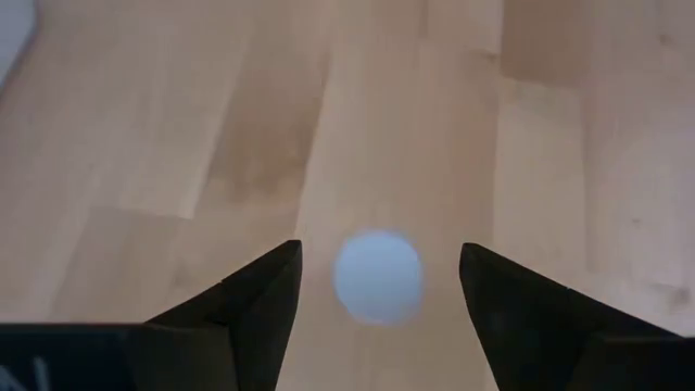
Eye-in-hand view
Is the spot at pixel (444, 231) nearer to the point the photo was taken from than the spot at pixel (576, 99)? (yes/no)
yes
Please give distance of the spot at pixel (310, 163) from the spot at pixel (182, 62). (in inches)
3.6 inches
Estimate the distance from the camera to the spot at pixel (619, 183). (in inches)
7.1 inches
